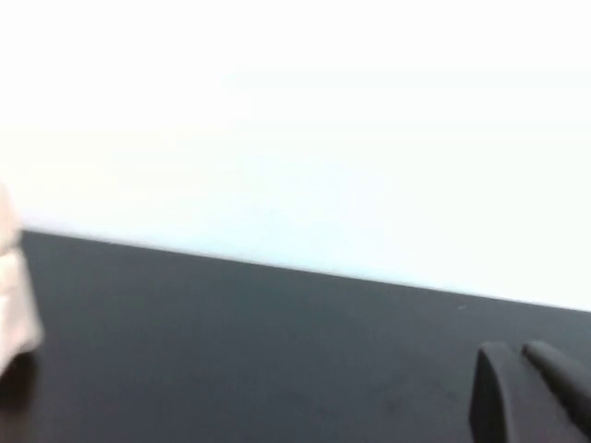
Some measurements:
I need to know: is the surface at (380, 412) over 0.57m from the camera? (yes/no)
no
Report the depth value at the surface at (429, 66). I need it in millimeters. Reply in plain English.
The camera sees the surface at (429, 66) at a depth of 496mm.
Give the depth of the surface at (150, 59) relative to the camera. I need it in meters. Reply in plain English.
The camera sees the surface at (150, 59) at a depth of 0.546m.
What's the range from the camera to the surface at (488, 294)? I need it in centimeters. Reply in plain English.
In this image, the depth of the surface at (488, 294) is roughly 57.9cm.
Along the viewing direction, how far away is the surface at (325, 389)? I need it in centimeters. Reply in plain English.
In this image, the depth of the surface at (325, 389) is roughly 41.2cm.
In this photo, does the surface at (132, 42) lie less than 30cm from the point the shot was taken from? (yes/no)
no
